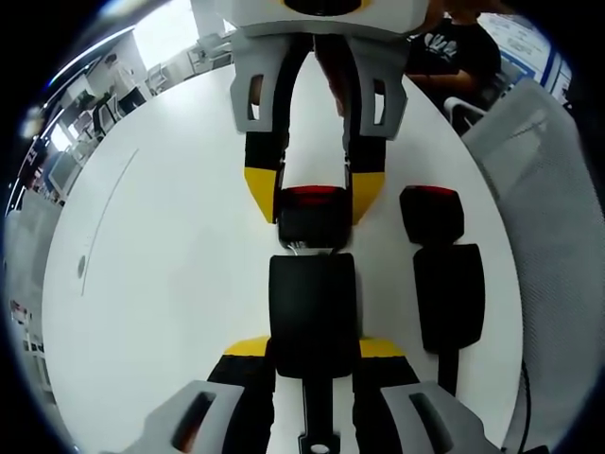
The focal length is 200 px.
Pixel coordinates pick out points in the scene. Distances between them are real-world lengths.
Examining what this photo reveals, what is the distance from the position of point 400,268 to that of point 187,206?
0.202 metres

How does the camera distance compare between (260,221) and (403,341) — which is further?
(260,221)

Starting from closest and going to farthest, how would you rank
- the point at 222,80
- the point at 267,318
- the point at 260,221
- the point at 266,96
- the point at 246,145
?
the point at 266,96
the point at 246,145
the point at 267,318
the point at 260,221
the point at 222,80

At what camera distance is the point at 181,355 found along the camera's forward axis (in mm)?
118

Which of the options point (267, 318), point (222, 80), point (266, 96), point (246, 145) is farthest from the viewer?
point (222, 80)

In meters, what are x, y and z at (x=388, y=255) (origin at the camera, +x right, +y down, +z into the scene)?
(0.058, 0.011, 0.145)

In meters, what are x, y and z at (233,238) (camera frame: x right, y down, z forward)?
(-0.064, -0.002, 0.156)

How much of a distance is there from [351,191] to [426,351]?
128 millimetres

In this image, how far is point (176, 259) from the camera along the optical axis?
150mm

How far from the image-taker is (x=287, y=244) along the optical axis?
0.452 ft

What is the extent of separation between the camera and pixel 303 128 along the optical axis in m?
0.208

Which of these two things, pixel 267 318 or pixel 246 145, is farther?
pixel 267 318

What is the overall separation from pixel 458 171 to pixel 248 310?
0.258m

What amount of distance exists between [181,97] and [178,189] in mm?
355

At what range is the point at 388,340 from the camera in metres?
0.121

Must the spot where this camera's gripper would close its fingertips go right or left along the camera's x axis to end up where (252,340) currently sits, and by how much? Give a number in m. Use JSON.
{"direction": "left", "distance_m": 0.035}

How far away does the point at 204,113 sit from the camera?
0.251 meters

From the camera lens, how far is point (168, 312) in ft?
0.432

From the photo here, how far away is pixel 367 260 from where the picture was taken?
144 mm

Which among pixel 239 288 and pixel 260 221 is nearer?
pixel 239 288

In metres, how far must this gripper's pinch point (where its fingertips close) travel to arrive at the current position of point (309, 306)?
0.026

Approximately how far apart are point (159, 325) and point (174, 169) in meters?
0.182

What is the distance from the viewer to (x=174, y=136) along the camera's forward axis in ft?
0.759

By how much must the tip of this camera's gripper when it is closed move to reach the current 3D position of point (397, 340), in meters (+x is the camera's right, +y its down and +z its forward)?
(0.057, 0.012, 0.005)

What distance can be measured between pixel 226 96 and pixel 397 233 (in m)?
0.362

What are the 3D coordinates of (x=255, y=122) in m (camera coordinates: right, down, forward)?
(-0.032, -0.068, 0.097)

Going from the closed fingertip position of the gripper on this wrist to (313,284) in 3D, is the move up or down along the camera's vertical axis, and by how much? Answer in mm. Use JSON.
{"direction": "up", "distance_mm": 35}
